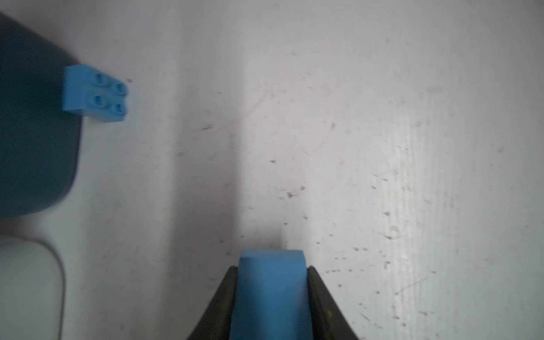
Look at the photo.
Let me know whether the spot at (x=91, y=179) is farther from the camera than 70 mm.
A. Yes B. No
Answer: A
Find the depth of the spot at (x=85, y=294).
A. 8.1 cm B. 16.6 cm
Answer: B
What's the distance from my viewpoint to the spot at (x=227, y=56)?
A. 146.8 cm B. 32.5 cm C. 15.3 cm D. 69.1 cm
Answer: C
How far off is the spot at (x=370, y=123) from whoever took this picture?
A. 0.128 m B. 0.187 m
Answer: A
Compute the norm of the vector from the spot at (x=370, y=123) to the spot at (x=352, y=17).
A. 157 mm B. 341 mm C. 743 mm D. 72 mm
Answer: D
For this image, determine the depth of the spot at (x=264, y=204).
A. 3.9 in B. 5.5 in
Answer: B
